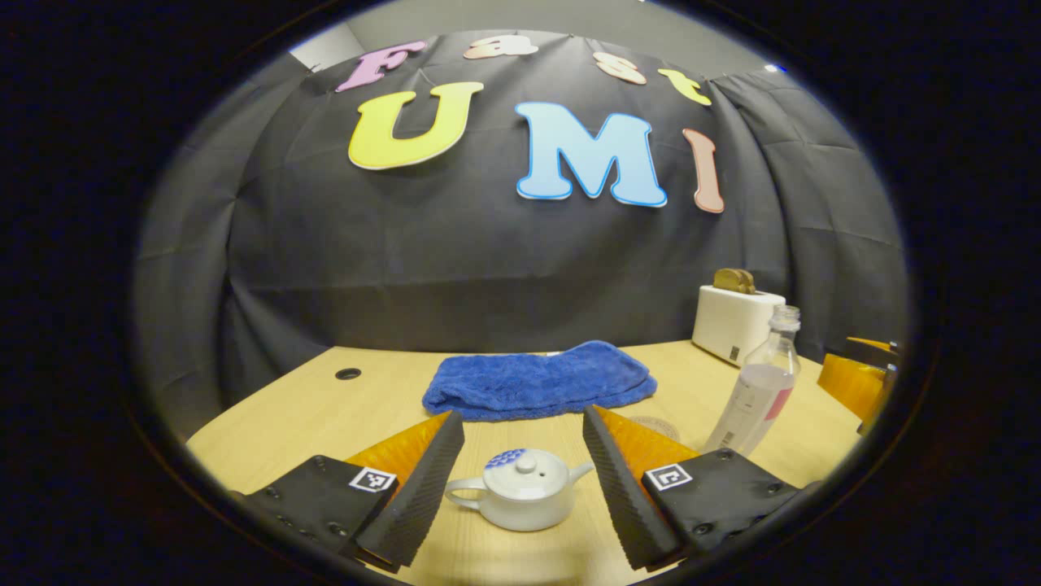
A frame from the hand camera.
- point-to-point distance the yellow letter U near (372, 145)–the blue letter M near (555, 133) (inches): 17.8
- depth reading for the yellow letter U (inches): 17.5
